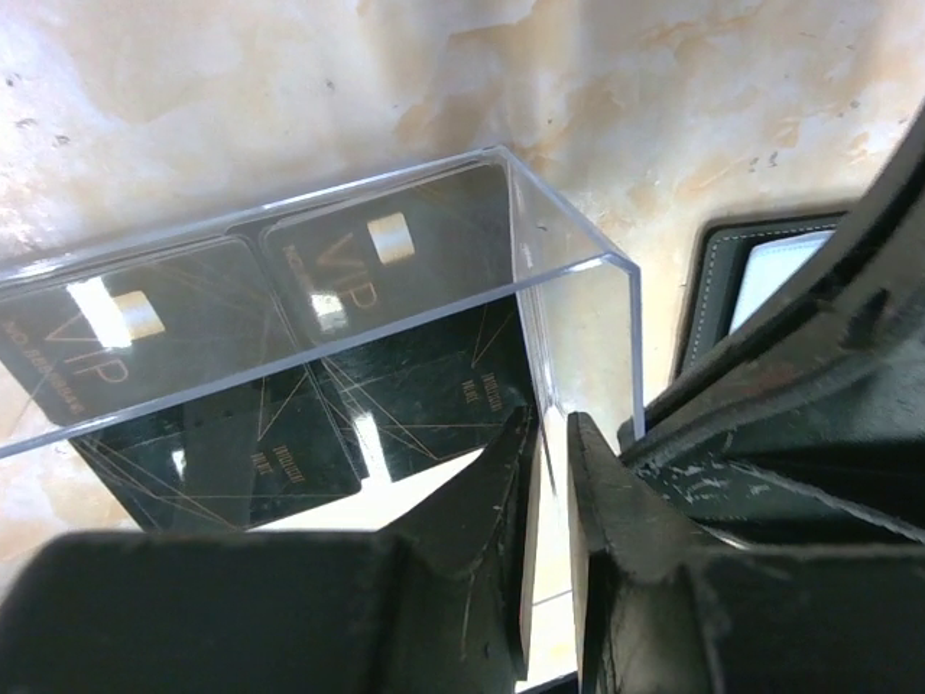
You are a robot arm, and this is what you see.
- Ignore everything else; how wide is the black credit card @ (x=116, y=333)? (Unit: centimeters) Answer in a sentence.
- The black credit card @ (x=116, y=333) measures 3.3 cm across.
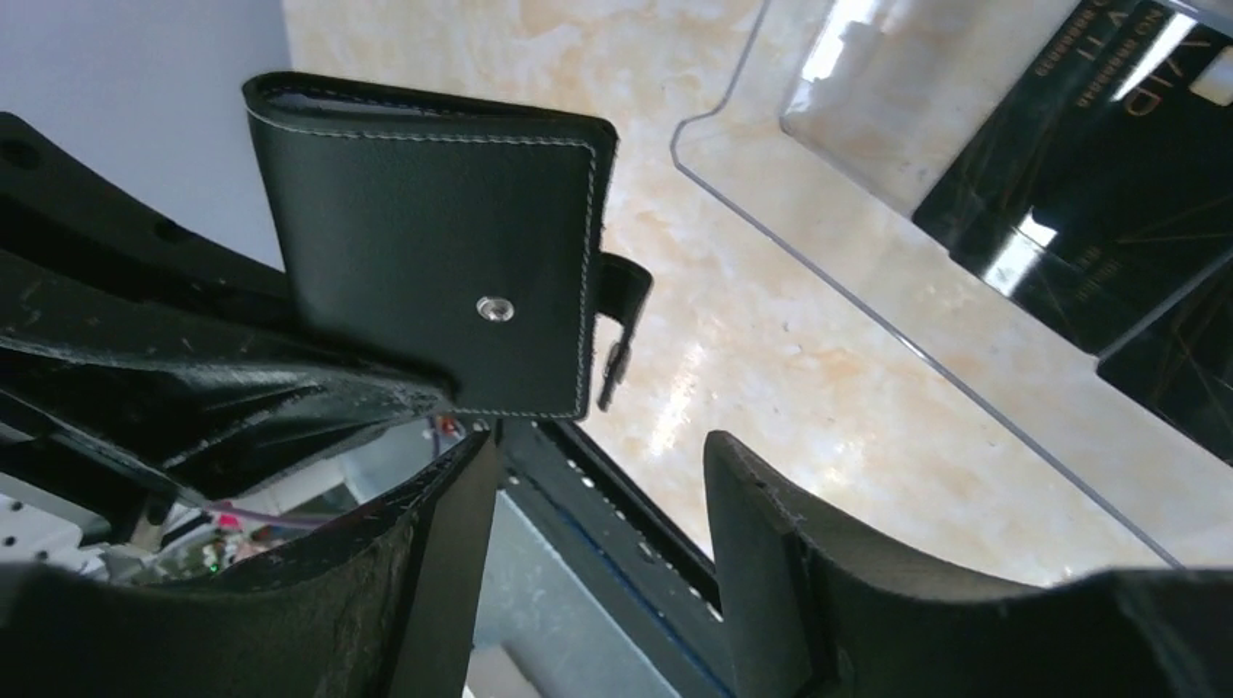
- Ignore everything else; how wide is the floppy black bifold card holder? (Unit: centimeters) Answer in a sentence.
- The floppy black bifold card holder measures 9.4 cm across.
